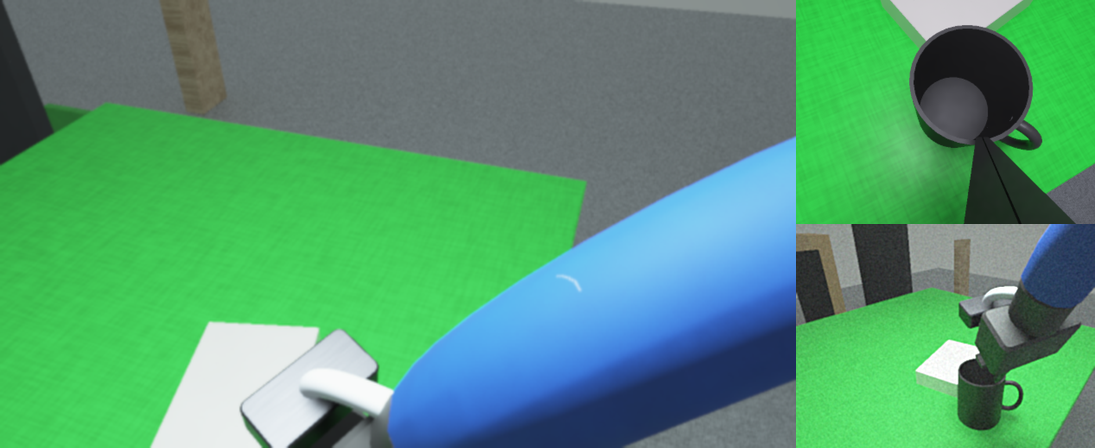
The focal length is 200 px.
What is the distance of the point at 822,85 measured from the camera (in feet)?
0.780

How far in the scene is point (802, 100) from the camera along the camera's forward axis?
23.3cm

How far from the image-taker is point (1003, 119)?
18.1 centimetres

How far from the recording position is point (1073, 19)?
289 millimetres

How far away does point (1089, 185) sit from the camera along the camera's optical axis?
1.160 metres

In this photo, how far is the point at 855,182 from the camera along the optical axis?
221 mm

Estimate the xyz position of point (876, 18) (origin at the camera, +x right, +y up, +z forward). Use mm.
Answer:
(-90, 124, 261)

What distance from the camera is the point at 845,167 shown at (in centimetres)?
22.3

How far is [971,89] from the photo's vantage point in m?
0.248

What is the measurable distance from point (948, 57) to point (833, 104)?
0.481 feet

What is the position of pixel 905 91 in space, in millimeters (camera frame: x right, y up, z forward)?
(-49, 26, 245)

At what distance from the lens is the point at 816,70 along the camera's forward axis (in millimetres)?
240

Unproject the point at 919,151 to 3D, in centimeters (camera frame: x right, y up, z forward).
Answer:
(-3.0, -4.5, 23.3)
